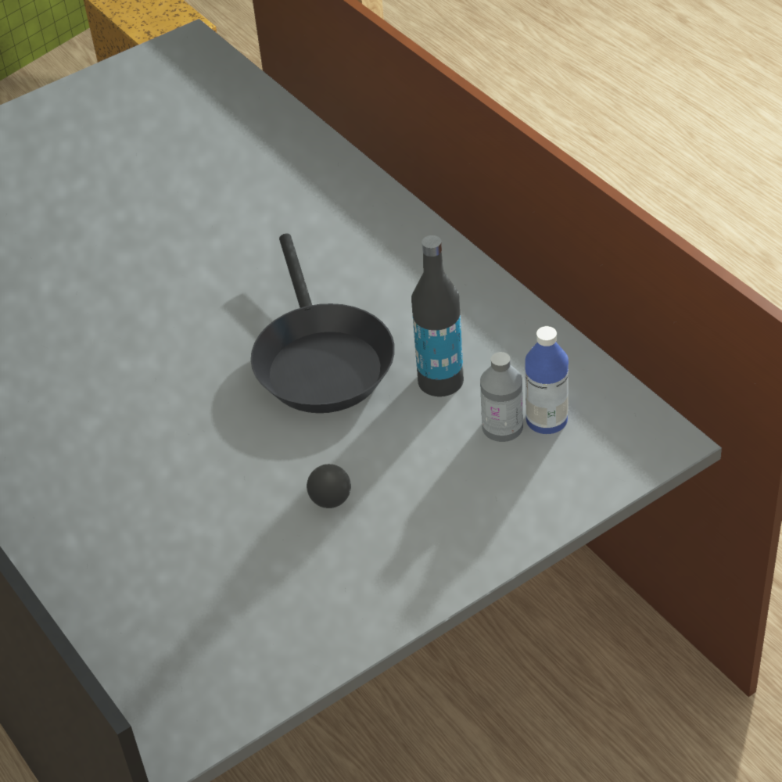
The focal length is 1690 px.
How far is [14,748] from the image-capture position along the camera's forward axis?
10.839 ft

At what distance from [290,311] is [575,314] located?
0.576 metres

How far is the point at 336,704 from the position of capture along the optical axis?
3326mm

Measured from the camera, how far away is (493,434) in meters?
2.691

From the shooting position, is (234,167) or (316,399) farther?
(234,167)

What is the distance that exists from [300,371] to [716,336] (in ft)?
2.265

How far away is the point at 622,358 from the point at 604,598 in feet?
2.043

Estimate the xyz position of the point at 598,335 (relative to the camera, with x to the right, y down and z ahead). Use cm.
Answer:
(38.1, -10.1, 310.5)

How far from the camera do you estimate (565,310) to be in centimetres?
316.3

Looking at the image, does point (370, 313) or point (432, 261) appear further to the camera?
point (370, 313)

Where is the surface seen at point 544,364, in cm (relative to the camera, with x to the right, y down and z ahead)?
(23.6, -4.0, 260.3)

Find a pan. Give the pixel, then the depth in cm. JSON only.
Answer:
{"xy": [321, 350], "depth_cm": 286.6}

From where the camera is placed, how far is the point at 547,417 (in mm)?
2674

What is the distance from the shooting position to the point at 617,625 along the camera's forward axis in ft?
11.193

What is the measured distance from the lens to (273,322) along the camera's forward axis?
2863 millimetres

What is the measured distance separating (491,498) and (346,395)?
0.328m

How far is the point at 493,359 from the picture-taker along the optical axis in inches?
102.80

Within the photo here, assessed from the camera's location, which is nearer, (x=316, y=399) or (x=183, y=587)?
(x=183, y=587)
